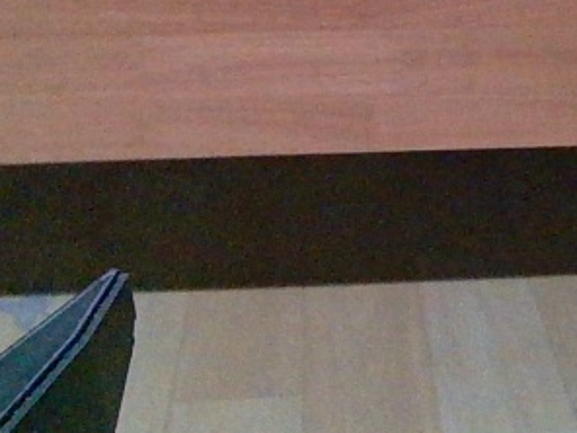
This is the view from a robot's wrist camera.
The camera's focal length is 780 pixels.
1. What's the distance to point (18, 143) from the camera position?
The depth is 64.8 centimetres.
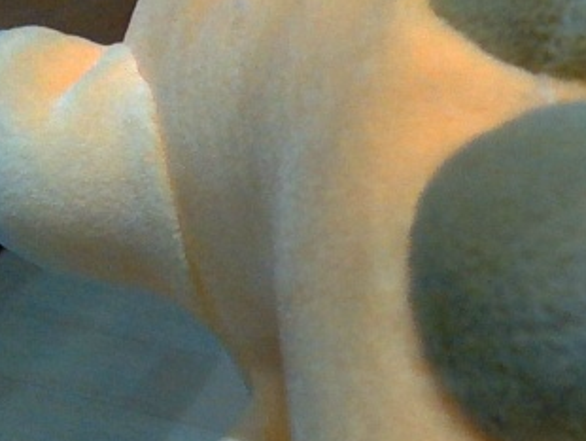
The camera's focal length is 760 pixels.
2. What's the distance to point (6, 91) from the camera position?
The depth is 12.4 centimetres.
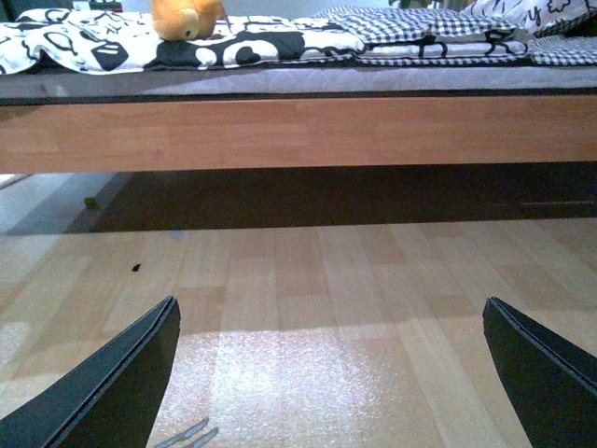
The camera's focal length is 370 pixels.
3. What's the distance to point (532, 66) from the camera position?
The depth is 89.5 centimetres.
